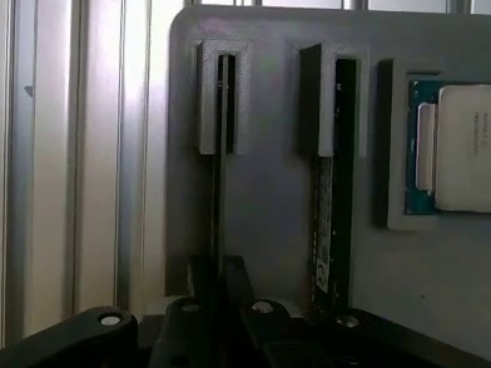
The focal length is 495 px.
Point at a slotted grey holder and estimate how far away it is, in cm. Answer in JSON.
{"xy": [276, 189], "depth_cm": 17.3}
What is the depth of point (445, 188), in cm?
16.3
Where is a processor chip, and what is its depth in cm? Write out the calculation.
Location: (487, 147)
Edge pixels: (482, 212), (484, 84)
Apparent span = sqrt((484 - 482)^2 + (212 - 84)^2) = 128 px
Actual span: about 4.3 cm
Depth = focal length * actual span / apparent span = 495 * 4.3 / 128 = 16.6 cm
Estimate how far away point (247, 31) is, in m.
0.173
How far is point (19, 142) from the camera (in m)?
0.178
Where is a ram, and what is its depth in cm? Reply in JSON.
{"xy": [325, 214], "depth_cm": 16.3}
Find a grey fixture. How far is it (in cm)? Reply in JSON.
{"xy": [279, 227], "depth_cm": 17.4}
